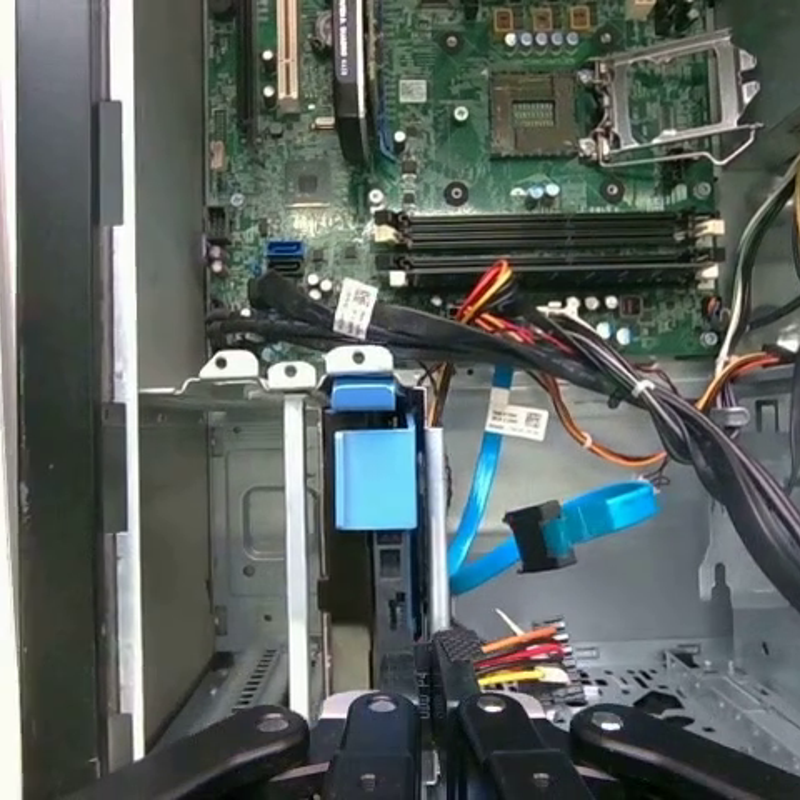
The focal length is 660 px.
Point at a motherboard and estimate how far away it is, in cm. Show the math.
Location: (399, 145)
Opposite edges: (205, 178), (714, 178)
Span in the image = 714 - 205 = 509 px
True span ≈ 24.4 cm
Distance from the camera = focal length · true span / span in the image = 660 · 24.4 / 509 = 31.6 cm
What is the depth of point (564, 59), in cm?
31.7
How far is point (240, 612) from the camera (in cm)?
32.3
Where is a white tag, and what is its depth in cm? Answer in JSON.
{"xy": [355, 307], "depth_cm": 24.0}
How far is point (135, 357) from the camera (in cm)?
16.4
